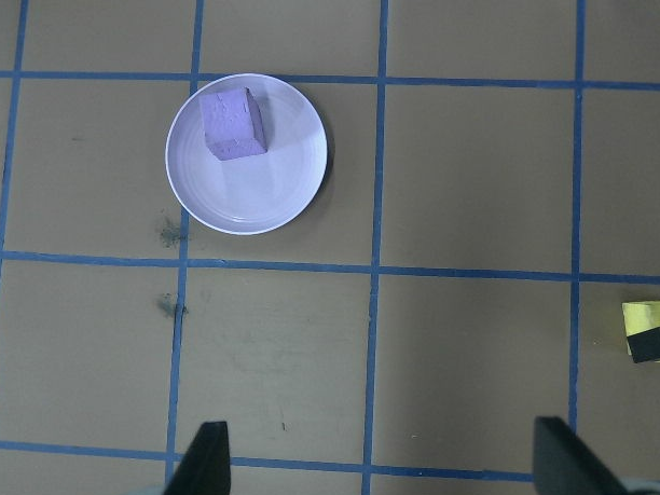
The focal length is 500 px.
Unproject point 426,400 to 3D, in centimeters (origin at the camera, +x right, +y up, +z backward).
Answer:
(11.6, -18.4, -59.6)

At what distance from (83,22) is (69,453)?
555mm

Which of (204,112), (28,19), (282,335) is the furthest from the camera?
(28,19)

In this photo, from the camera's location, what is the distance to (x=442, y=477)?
588 mm

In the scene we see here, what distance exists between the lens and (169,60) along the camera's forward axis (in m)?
0.65

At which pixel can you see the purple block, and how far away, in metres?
(230, 123), 0.573 metres

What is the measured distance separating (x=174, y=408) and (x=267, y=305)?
6.71 inches

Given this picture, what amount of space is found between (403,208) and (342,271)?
0.11 m

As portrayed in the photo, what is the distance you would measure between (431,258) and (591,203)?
204 millimetres

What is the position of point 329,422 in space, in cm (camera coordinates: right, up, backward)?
(-0.1, -21.1, -60.2)

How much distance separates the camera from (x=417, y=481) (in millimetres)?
589

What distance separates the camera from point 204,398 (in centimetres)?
61.6

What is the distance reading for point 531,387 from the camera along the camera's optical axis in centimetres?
58.7

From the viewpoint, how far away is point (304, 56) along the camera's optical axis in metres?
0.64

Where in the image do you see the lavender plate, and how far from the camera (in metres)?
(283, 203), 0.618 metres

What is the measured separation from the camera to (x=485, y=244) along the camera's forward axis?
0.60 m

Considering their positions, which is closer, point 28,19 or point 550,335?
point 550,335

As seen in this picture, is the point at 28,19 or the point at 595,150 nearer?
the point at 595,150

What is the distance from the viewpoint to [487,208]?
0.61 meters
